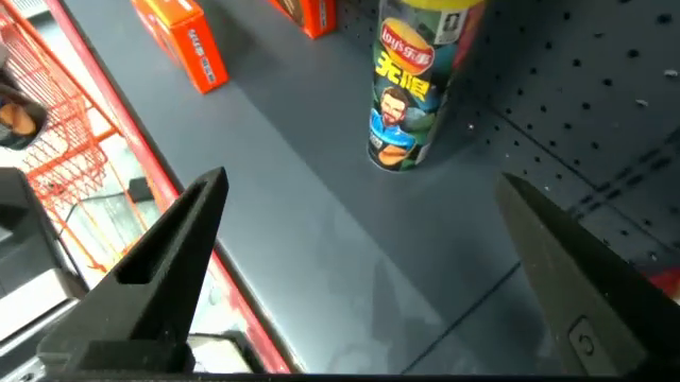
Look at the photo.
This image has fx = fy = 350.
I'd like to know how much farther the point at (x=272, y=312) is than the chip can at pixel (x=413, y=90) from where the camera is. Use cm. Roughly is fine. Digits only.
5

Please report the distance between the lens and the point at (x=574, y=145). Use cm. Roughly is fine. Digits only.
31

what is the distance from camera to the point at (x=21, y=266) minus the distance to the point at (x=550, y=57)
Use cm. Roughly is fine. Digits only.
16

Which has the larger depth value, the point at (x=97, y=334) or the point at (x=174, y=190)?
point at (x=174, y=190)

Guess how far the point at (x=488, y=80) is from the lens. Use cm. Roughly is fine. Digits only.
34

